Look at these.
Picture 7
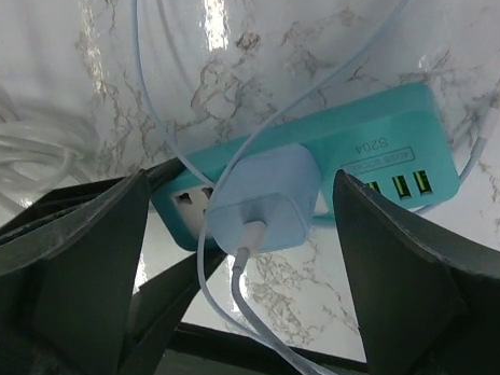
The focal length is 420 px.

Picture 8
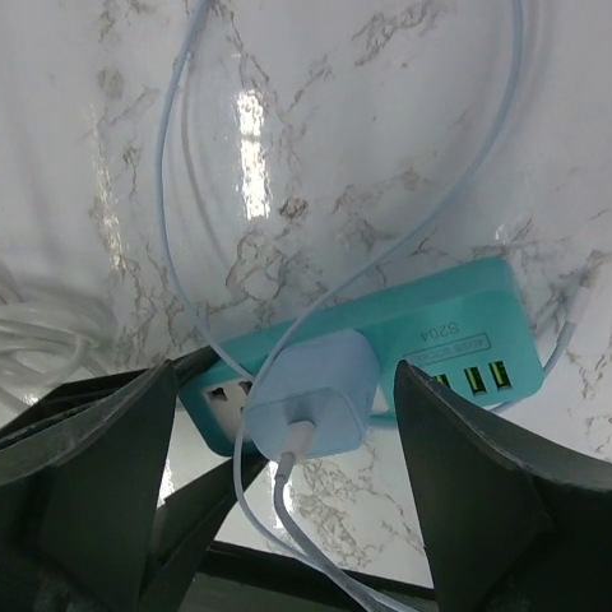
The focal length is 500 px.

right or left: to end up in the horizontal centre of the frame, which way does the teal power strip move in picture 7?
left

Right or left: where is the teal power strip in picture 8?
right

